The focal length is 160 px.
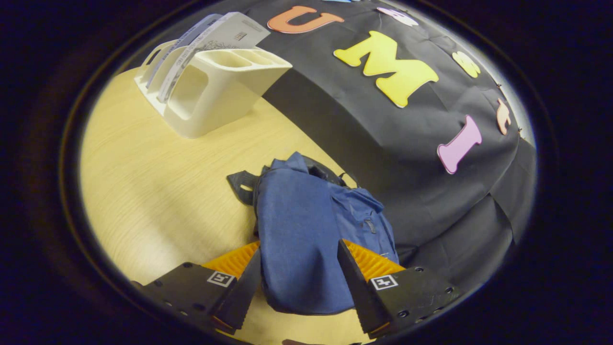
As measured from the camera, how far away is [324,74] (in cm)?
44.0

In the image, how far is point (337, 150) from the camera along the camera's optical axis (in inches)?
23.32

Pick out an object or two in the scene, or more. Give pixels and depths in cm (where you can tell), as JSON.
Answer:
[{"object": "table", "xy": [158, 191]}, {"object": "bookshelf", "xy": [211, 96], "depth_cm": 14.8}, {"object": "schoolbag", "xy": [306, 239]}]

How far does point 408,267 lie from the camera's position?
0.605 m

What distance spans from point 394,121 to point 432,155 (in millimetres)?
215

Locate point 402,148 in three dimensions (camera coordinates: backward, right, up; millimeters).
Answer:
(-492, 372, 164)

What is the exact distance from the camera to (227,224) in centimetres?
18.1

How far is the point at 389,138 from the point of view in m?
0.493

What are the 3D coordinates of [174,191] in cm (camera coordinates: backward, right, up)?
(-14.6, -16.0, -0.7)

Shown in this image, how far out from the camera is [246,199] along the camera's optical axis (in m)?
0.218

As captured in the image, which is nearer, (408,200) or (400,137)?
(400,137)

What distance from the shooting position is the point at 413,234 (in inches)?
24.89

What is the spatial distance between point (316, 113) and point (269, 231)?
1.747ft

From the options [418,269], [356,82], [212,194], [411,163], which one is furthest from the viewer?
[411,163]

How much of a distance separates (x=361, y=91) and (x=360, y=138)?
0.205 meters

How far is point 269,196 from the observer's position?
18.2cm

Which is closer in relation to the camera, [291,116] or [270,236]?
[270,236]

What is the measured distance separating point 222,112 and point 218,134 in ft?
0.180
